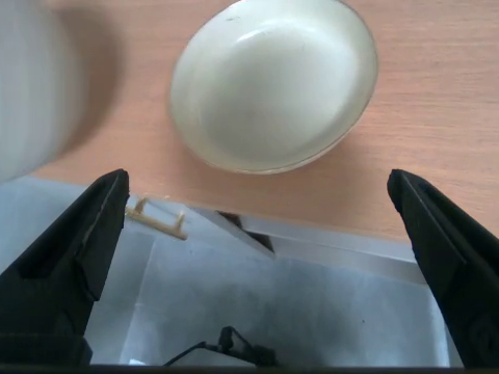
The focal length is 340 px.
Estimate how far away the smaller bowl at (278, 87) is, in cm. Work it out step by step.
Real size ≈ 15.5 cm
Opposite edges: (171, 87), (374, 87)
Apparent size = 374 − 171 = 203 px
Distance from the camera = focal length × real size / apparent size = 340 × 15.5 / 203 = 26.0 cm
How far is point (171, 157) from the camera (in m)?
0.268
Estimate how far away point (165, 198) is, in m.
0.256
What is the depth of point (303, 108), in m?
0.253
